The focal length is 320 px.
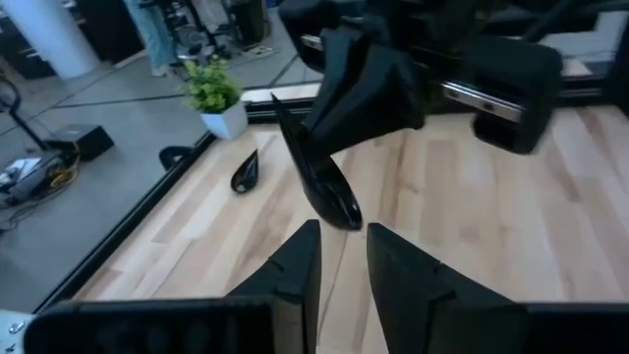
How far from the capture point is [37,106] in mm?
3813

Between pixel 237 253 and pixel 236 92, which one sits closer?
pixel 237 253

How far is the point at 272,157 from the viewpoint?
0.592 meters

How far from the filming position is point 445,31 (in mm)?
180

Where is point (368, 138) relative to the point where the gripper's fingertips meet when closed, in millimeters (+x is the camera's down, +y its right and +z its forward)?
(-45, 21, 88)

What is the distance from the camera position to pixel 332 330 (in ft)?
1.044

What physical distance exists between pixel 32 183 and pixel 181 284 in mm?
3092

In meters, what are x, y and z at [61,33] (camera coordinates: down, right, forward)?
(-1.920, -3.367, 4.142)

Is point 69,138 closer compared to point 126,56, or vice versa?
point 69,138

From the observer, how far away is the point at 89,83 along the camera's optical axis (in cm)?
455.5

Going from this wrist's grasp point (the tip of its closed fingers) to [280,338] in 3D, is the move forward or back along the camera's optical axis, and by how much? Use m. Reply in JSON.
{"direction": "back", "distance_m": 0.068}

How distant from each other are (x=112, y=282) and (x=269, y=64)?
3.670 metres

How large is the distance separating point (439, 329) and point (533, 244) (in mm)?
357

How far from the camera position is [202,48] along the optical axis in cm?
398.7

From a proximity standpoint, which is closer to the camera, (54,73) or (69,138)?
(69,138)

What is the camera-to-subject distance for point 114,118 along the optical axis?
11.687 ft

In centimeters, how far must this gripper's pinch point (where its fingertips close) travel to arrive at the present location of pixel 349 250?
29.1

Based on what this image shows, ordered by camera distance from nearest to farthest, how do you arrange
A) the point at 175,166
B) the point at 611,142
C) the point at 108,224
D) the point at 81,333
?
the point at 81,333 → the point at 611,142 → the point at 175,166 → the point at 108,224

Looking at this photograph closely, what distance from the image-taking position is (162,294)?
0.403 m

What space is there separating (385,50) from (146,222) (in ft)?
1.649

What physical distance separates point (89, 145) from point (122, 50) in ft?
7.836

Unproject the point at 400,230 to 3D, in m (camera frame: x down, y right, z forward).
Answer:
(0.063, 0.104, 0.396)

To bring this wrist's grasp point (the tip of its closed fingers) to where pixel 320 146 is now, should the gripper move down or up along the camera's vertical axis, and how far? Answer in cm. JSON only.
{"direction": "up", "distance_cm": 3.9}

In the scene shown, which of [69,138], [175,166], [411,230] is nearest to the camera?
[411,230]

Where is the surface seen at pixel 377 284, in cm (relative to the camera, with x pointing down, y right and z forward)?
(2.9, 1.7, 8.9)

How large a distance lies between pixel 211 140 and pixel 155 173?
79.25 inches

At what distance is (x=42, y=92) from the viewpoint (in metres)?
4.239
